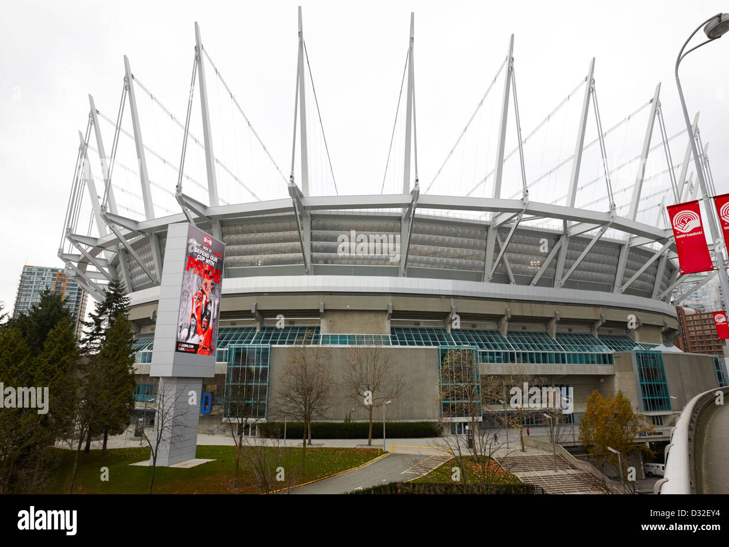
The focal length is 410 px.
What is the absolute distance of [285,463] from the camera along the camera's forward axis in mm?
24650

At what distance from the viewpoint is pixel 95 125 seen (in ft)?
174

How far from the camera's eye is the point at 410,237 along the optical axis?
4304 cm

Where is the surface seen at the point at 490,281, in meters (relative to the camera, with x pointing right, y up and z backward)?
(14.71, -0.91, -47.18)

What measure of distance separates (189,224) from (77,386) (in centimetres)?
1193

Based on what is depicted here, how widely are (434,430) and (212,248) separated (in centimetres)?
2449

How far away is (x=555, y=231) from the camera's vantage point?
47564 millimetres

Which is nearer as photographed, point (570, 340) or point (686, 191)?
point (570, 340)

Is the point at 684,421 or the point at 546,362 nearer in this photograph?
the point at 684,421

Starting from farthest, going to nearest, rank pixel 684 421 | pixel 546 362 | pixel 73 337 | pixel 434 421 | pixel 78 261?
pixel 78 261
pixel 546 362
pixel 434 421
pixel 73 337
pixel 684 421

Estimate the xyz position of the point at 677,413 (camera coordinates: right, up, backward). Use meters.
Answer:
(35.90, -16.06, -46.08)

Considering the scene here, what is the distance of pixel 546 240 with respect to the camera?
48.4 m

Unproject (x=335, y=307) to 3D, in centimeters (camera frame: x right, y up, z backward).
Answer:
(-296, -348, -4207)

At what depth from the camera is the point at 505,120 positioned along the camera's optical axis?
42.2 meters

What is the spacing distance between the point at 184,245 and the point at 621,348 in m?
50.6

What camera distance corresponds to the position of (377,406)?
36928mm

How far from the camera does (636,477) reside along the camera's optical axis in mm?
37133

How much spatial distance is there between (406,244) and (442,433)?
18722mm

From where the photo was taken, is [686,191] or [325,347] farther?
[686,191]

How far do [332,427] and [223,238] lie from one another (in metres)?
23.9

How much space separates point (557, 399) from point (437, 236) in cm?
2051

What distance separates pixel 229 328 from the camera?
45.5 m

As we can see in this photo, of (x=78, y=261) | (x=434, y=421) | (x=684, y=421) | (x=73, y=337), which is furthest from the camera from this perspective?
(x=78, y=261)
